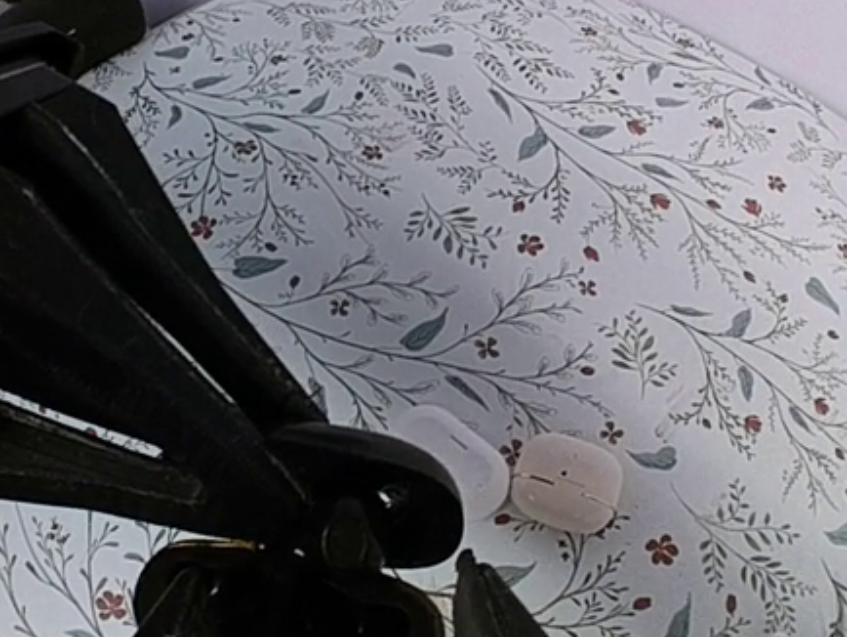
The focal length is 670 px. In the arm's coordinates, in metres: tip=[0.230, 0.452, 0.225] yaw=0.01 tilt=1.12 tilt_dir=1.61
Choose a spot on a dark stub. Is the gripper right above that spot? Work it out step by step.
Dark stub: pixel (348, 536)
Where the gripper would land: (335, 597)
Error right in the picture ~ 0.002 m
Error up in the picture ~ 0.009 m
Picture right, in the arm's axes = (cos(yaw), sin(yaw)) = (cos(0.01), sin(0.01)) = (1.000, 0.010)
Picture up, in the arm's axes = (-sin(yaw), cos(yaw)) = (-0.010, 1.000)
Move = error right * picture right + error up * picture up = 0.002 * (1.000, 0.010) + 0.009 * (-0.010, 1.000) = (0.002, 0.009) m
New position = tip + move = (0.230, 0.452) + (0.002, 0.009) = (0.232, 0.461) m
Distance to move = sqrt(0.002**2 + 0.009**2) = 0.009 m
Lined up (within 0.02 m)? 0.009 < 0.02, so yes
